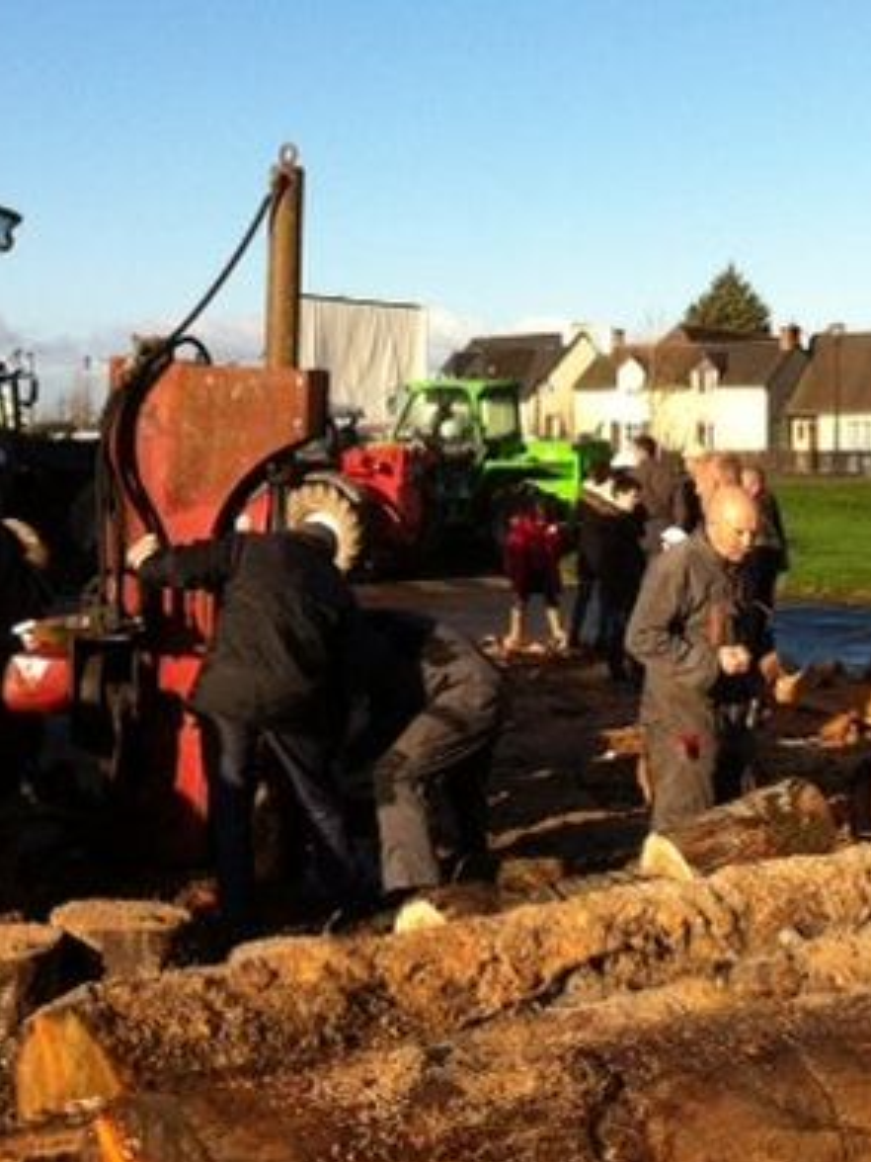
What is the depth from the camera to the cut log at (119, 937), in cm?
549.6
